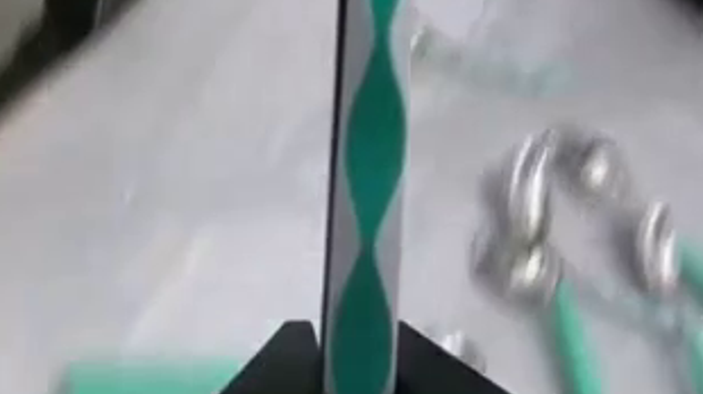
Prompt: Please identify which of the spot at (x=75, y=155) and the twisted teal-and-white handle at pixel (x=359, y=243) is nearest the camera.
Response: twisted teal-and-white handle at pixel (x=359, y=243)

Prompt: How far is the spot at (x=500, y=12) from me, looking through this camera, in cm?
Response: 54

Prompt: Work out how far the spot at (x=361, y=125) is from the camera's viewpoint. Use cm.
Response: 8

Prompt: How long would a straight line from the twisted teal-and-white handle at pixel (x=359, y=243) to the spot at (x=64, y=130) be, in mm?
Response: 269

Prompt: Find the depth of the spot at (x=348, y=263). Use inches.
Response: 3

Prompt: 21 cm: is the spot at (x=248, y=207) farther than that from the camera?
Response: yep

